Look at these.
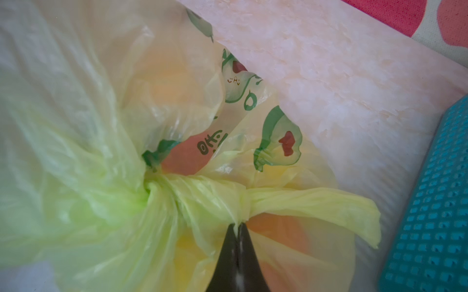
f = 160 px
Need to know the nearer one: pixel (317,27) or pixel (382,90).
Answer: pixel (382,90)
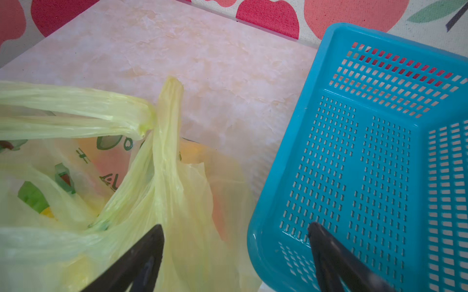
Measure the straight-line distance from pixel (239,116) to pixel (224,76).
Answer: around 103 millimetres
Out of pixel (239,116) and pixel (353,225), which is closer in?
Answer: pixel (353,225)
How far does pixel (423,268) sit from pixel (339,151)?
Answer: around 174 millimetres
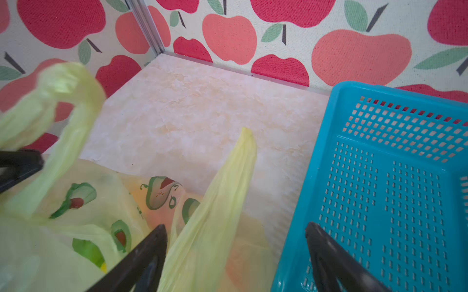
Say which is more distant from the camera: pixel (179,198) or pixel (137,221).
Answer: pixel (179,198)
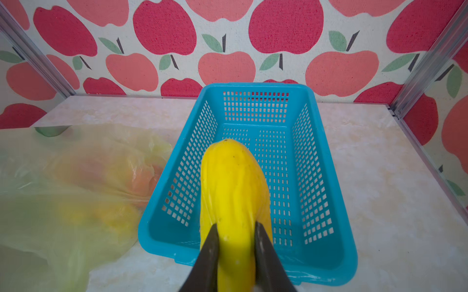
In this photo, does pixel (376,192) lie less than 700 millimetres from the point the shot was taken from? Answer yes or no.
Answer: yes
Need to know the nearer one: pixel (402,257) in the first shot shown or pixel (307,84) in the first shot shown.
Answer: pixel (402,257) in the first shot shown
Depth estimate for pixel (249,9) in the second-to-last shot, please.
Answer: around 415 millimetres
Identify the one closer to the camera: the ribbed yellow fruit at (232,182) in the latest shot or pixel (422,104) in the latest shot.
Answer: the ribbed yellow fruit at (232,182) in the latest shot
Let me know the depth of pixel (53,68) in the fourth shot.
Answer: around 614 millimetres
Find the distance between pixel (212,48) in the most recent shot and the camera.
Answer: around 498 millimetres
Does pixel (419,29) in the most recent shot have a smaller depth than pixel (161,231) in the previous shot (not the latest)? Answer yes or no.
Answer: no
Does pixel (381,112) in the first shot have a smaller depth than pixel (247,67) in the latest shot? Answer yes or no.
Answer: yes
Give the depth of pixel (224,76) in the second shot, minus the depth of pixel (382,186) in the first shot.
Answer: 146 millimetres
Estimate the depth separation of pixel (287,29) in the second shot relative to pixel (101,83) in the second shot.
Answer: around 100 millimetres
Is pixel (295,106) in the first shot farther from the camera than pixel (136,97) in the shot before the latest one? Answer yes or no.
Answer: no
